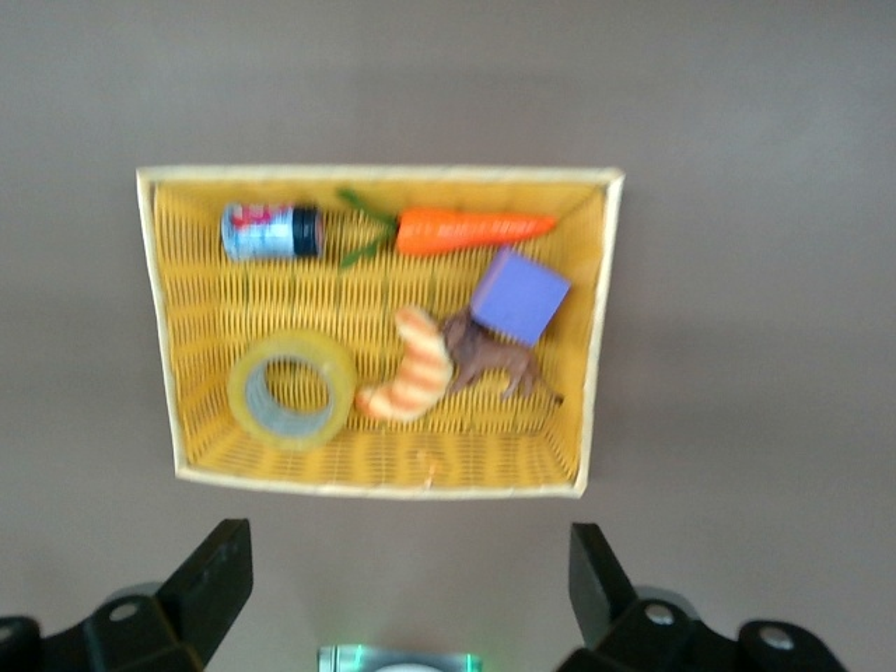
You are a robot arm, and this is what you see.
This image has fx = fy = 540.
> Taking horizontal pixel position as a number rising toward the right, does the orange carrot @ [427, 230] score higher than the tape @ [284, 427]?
yes
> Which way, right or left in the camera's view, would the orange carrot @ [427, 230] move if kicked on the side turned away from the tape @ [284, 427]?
left
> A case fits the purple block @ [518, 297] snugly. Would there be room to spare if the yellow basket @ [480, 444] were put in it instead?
no
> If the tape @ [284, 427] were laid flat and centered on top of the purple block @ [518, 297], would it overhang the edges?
yes
